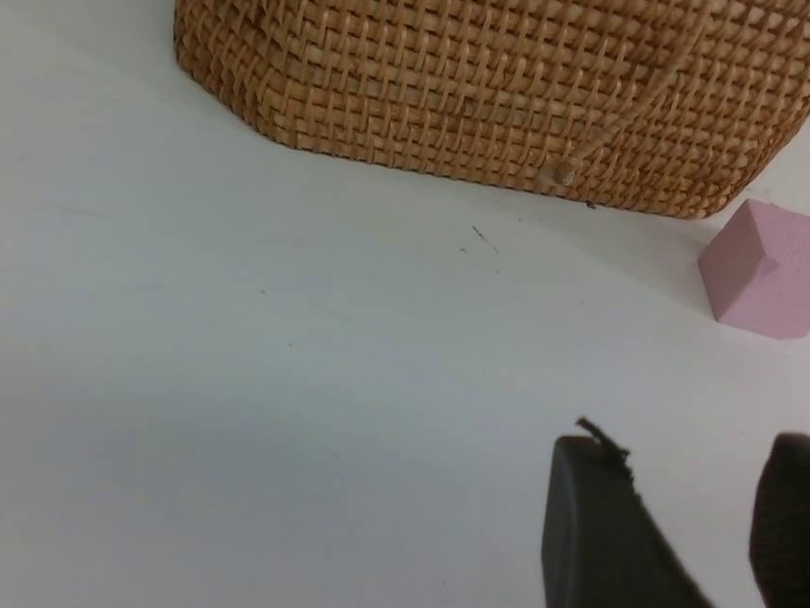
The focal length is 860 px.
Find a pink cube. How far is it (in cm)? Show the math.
Position in the image: (778, 281)
Edges: (757, 333), (794, 212)
Size in the image = √((794 − 757)² + (333 − 212)²) = 127 px
True size ≈ 4.8 cm
Distance = focal length × true size ÷ size in the image = 860 × 4.8 ÷ 127 = 32.5 cm
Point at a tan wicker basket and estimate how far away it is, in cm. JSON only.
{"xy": [579, 61], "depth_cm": 30.4}
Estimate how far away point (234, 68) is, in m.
0.315
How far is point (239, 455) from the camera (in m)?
0.228
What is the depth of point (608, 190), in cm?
35.2
